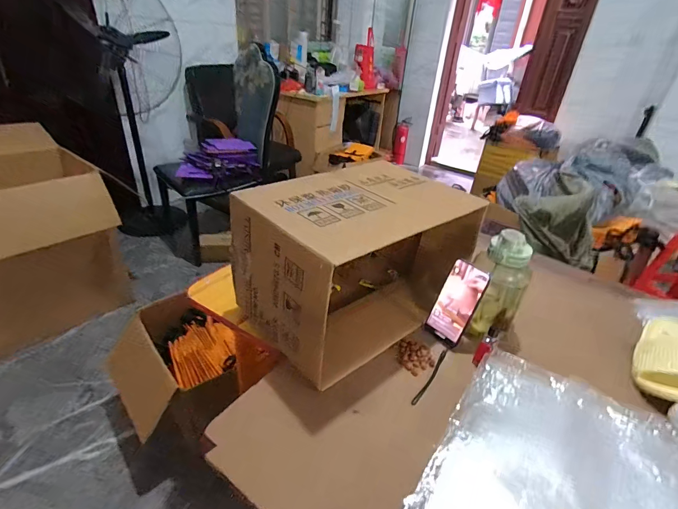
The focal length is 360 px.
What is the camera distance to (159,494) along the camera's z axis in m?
1.07

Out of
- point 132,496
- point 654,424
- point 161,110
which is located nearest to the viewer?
point 654,424

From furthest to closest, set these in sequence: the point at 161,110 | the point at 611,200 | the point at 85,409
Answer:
the point at 161,110 > the point at 611,200 > the point at 85,409

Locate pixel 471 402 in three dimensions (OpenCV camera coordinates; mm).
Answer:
(204, 227, 550)

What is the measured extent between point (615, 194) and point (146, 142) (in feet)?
9.39

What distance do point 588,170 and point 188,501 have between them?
8.180 ft

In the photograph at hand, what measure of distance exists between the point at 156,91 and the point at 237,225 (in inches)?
83.03

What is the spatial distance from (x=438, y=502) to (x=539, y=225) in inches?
45.24

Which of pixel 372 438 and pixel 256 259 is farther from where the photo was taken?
pixel 256 259

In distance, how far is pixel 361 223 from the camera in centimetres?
57.9

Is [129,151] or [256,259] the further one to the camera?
[129,151]

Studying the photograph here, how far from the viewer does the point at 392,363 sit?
2.132 ft

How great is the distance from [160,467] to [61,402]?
0.45 m

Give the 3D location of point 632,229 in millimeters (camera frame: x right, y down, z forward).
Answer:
(1701, -141, 2084)

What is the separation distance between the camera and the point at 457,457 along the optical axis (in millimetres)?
484

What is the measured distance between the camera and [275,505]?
0.45 m

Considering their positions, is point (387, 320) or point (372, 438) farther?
point (387, 320)

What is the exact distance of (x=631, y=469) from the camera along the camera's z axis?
18.76 inches

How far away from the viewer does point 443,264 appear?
0.81 m

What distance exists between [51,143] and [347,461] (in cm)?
167.5

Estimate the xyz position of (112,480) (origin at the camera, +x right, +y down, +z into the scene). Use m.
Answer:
(-0.678, 0.678, 1.083)

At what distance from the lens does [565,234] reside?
136.7 cm

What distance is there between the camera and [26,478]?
109.6cm
